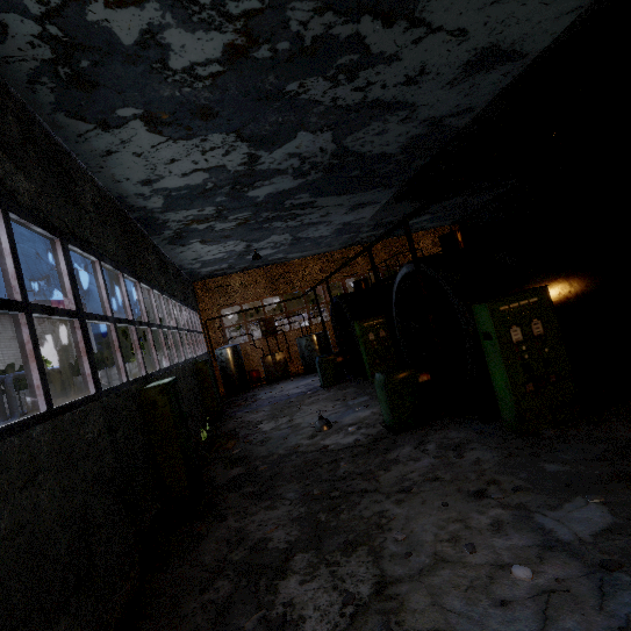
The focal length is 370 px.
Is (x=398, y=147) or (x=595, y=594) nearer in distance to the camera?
(x=595, y=594)

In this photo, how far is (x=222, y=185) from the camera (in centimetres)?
955

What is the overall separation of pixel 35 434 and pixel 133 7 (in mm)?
4736

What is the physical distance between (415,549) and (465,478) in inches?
68.1

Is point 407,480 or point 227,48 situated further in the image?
point 407,480

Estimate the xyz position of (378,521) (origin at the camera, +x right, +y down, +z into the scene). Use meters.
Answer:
(0.87, 2.85, 5.25)

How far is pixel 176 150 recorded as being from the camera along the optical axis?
24.1ft

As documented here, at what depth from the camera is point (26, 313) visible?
3971 mm

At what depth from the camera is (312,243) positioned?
64.6 ft

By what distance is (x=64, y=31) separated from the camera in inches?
167

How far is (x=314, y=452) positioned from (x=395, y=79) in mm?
7892

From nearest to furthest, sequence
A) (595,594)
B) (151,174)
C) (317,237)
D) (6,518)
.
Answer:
1. (6,518)
2. (595,594)
3. (151,174)
4. (317,237)

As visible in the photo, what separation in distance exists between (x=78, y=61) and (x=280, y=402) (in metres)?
12.8

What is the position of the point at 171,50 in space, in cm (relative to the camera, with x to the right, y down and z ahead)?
(-194, -357, 489)

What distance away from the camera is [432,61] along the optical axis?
6613 millimetres

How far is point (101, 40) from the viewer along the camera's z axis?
4467mm

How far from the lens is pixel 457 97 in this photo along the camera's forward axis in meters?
8.14

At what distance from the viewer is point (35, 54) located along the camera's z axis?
14.5 ft

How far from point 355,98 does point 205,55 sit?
314cm

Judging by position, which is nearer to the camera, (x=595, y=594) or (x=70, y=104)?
(x=595, y=594)

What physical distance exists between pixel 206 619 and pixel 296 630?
116cm

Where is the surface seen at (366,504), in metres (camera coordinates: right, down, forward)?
(0.78, 2.88, 5.75)

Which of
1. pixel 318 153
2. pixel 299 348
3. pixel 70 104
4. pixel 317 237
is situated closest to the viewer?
pixel 70 104
